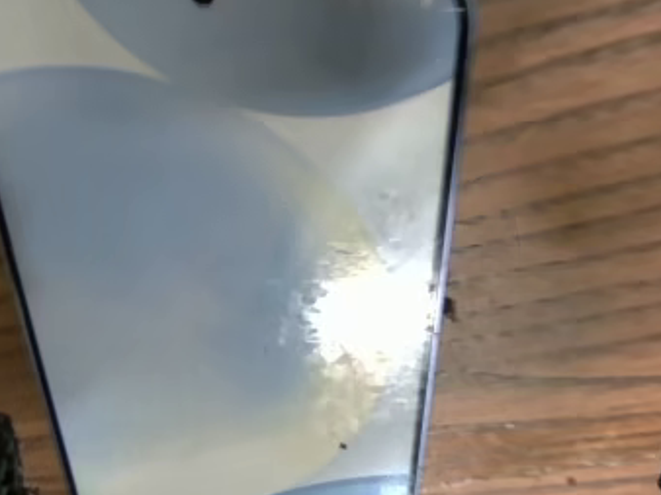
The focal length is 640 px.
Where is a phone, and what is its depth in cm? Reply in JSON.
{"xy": [216, 96], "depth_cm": 9.2}
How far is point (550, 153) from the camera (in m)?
0.106
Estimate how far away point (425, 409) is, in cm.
12.1
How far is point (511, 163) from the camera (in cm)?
10.7
